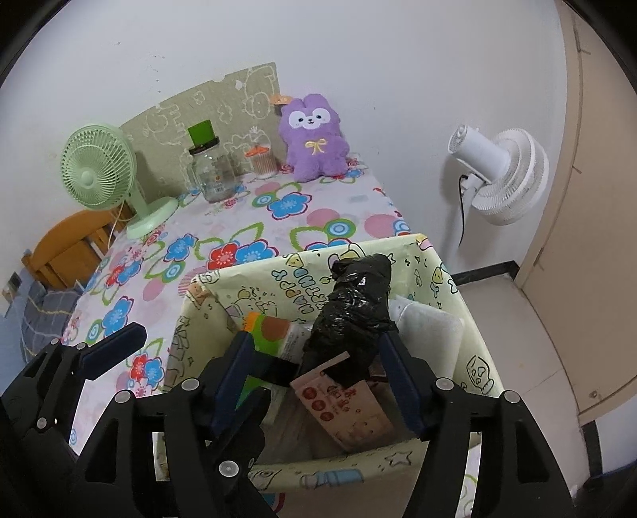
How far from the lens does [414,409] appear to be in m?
0.062

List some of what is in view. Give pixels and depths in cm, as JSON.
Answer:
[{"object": "pink printed card", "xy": [350, 406], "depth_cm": 13.5}, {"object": "cream cartoon-print storage bin", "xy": [473, 351], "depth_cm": 11.3}]

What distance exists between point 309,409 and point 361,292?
8.0 centimetres

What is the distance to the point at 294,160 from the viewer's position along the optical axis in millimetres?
481

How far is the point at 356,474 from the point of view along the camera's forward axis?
0.262 feet

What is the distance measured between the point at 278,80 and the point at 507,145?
1.967 ft

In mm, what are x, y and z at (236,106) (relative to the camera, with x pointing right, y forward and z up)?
(-197, 480, 409)

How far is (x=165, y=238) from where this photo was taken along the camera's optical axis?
1.478ft

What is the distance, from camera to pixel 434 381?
6.9cm

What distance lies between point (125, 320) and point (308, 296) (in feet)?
1.064

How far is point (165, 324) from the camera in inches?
11.25

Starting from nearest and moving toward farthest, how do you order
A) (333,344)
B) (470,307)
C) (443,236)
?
(333,344), (443,236), (470,307)

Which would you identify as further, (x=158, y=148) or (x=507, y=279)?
(x=507, y=279)

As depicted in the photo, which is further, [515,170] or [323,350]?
[515,170]

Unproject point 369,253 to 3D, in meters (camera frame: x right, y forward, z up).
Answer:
(0.040, 0.181, 0.015)

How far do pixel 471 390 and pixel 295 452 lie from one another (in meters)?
0.132

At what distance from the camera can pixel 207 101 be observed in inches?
17.82

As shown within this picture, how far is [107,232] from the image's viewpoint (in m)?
0.625
